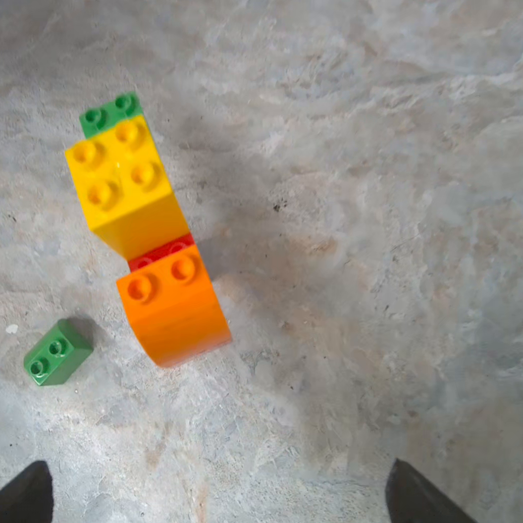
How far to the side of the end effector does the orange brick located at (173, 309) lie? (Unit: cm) 1.6 centimetres left
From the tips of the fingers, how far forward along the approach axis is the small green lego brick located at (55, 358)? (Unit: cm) 11.6 centimetres
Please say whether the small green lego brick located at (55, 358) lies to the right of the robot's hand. no
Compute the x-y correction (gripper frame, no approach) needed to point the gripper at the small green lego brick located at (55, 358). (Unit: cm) 10.6 centimetres left, then 5.3 centimetres down
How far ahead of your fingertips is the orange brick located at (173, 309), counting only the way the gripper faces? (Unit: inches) 1.7 inches
